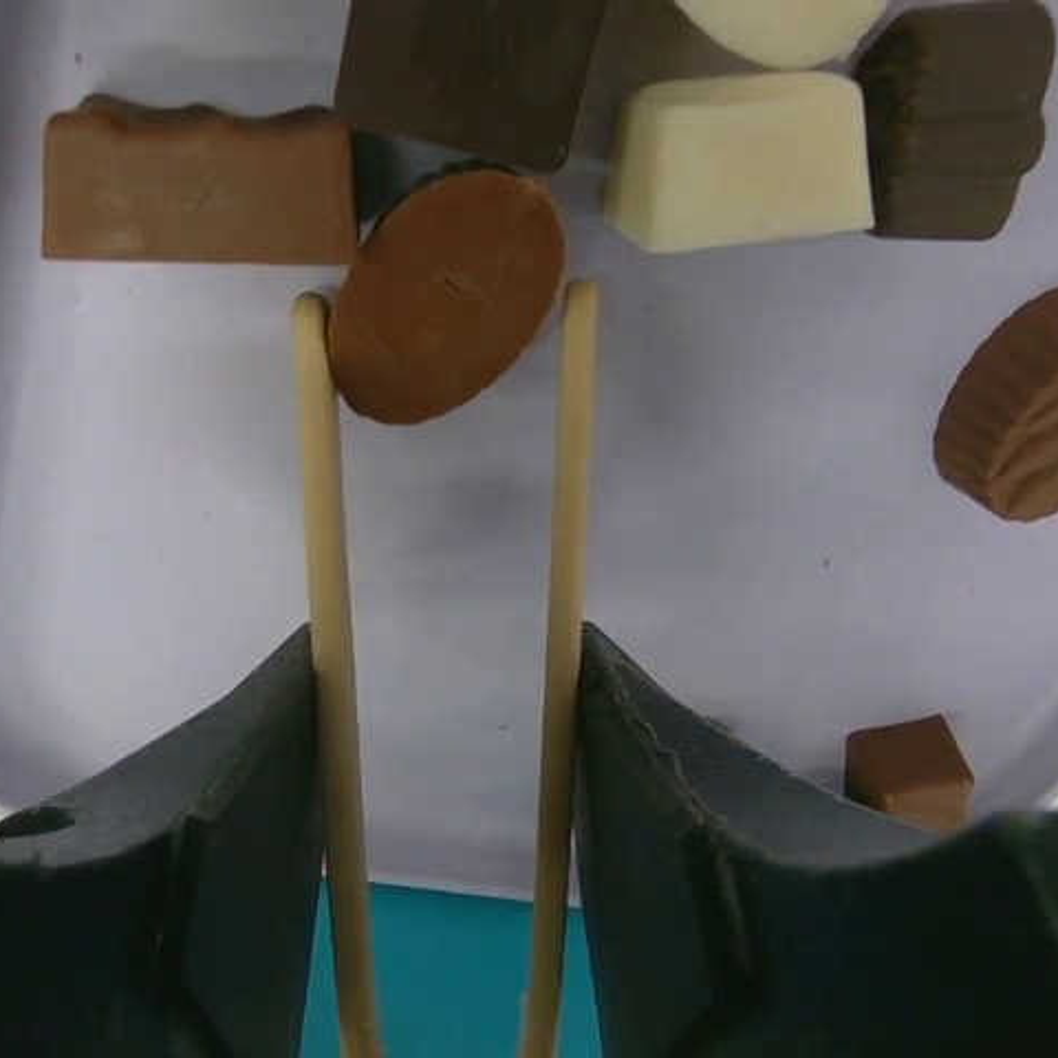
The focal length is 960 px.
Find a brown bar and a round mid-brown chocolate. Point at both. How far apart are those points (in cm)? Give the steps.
Brown bar: pixel (199, 186), depth ≈ 10.5 cm
Round mid-brown chocolate: pixel (448, 294), depth ≈ 11.7 cm
Offset across the image ≈ 2.9 cm
Depth offset = 11.7 - 10.5 = 1.2 cm
Total distance = √(offset across the image² + depth offset²) = √(2.9² + 1.2²) = 3.1 cm
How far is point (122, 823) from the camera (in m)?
0.072
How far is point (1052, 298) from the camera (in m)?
0.142
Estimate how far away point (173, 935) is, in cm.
6.0
